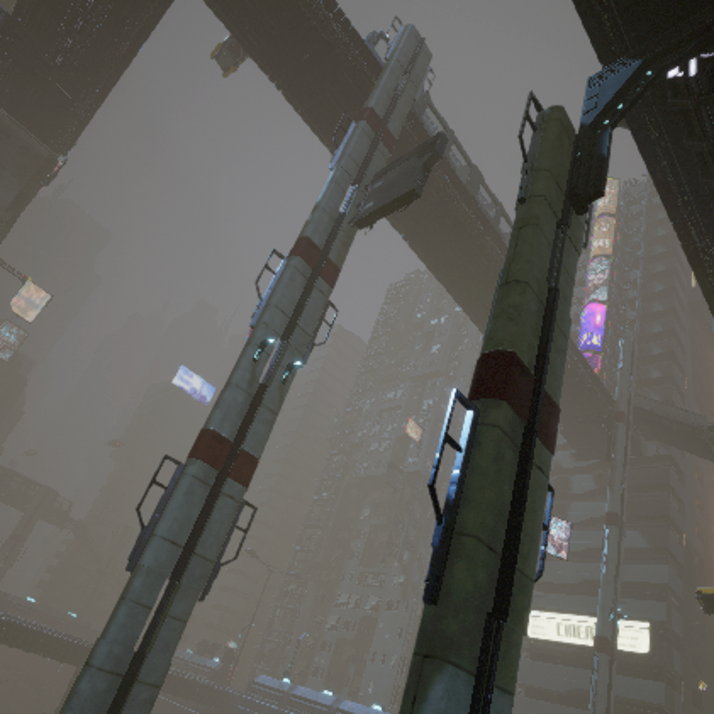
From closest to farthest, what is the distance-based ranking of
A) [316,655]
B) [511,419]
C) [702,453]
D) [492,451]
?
1. [492,451]
2. [511,419]
3. [702,453]
4. [316,655]

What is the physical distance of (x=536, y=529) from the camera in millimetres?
9276

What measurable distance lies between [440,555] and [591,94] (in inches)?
504

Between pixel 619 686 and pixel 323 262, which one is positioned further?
pixel 619 686

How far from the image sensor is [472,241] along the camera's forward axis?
3653 cm

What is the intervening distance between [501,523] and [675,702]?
141ft

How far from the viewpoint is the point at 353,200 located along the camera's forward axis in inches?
978

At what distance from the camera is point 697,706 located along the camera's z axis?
41126 mm

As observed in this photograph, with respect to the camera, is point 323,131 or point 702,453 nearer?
point 323,131

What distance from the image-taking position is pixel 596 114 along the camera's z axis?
1407 centimetres

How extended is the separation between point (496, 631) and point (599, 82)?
548 inches

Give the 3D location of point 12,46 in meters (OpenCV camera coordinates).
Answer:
(-20.43, -18.09, 35.21)

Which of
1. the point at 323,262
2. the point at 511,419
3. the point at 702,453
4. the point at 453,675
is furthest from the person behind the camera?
the point at 702,453

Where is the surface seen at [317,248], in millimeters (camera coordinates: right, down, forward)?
(-1526, -4151, 22370)

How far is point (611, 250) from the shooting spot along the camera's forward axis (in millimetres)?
69991

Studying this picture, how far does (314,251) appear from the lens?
2219cm

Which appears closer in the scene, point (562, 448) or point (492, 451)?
point (492, 451)

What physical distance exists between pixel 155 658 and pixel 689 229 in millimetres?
21632

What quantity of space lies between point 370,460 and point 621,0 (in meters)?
65.6

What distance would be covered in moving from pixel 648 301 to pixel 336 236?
169 feet

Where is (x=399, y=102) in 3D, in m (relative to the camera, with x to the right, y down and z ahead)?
(2.17, -12.50, 29.12)

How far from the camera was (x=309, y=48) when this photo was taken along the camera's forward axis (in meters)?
30.3

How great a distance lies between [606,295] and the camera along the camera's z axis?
66763 mm
